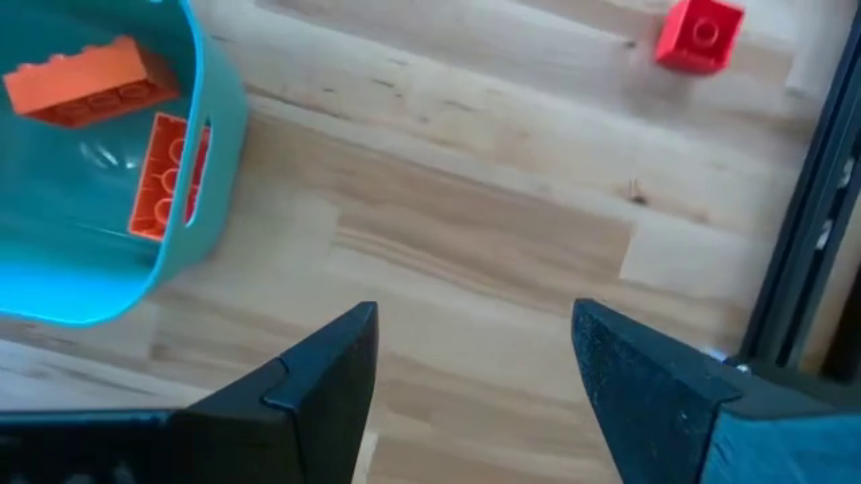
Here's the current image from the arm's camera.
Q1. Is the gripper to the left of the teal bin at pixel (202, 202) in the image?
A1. No.

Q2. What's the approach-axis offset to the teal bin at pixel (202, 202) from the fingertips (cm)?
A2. 10.1

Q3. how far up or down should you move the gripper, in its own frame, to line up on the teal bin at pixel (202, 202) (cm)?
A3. up 0.2

